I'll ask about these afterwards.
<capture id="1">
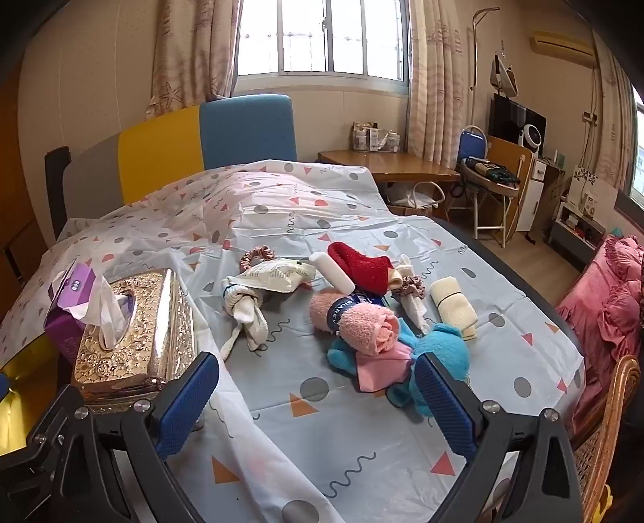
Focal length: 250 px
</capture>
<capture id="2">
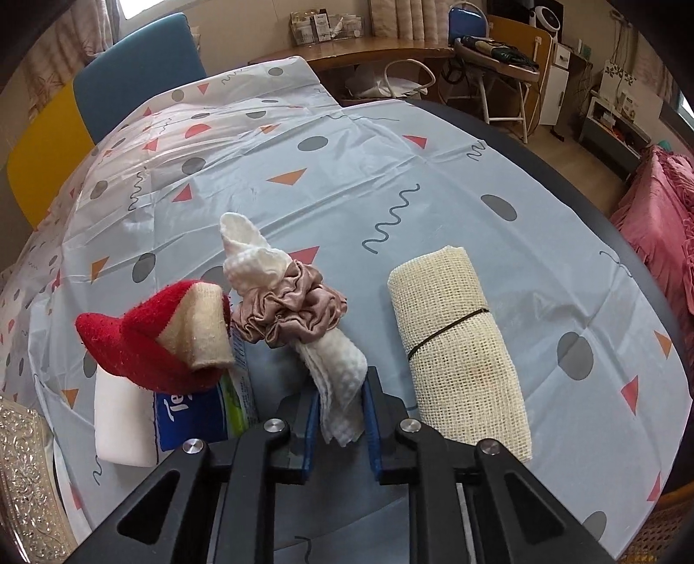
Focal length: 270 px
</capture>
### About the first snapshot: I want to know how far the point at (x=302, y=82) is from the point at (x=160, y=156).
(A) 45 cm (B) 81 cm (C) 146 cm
B

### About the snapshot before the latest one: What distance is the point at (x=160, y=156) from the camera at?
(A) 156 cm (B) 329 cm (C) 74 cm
C

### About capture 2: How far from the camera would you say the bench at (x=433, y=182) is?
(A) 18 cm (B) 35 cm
A

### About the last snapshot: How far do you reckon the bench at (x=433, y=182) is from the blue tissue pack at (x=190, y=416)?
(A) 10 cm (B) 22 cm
B

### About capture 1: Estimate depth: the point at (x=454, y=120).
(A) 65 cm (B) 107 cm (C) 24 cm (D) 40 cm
B

